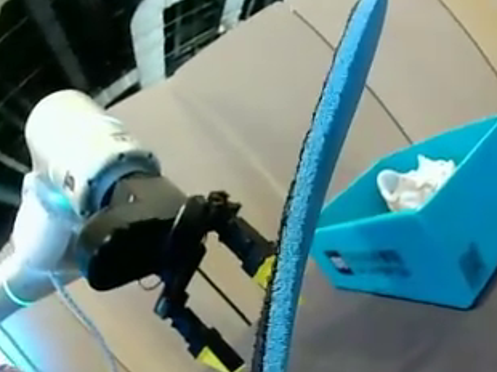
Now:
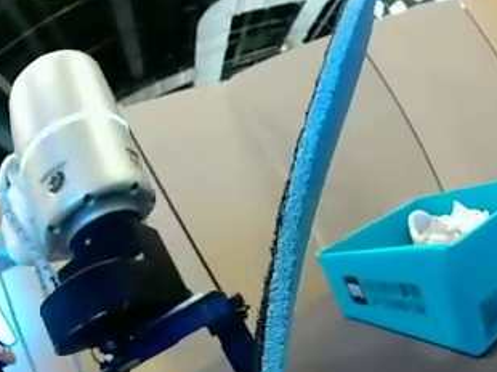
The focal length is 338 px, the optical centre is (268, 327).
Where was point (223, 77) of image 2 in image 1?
[168, 71]
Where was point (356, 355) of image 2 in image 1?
[352, 325]
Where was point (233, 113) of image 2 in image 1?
[183, 104]
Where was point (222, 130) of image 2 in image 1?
[178, 125]
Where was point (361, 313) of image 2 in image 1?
[348, 282]
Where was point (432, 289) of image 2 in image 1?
[411, 252]
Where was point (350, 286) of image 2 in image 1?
[333, 259]
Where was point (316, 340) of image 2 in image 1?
[312, 316]
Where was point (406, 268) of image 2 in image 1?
[383, 235]
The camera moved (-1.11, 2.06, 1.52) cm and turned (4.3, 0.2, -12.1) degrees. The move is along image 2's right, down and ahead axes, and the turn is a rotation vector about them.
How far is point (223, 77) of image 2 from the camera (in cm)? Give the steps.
In image 1: (168, 71)
Lens distortion: too large to triangulate
Depth ≈ 482.3 cm
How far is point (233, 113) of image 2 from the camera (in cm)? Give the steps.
In image 1: (183, 104)
Lens distortion: too large to triangulate
Depth ≈ 158.1 cm
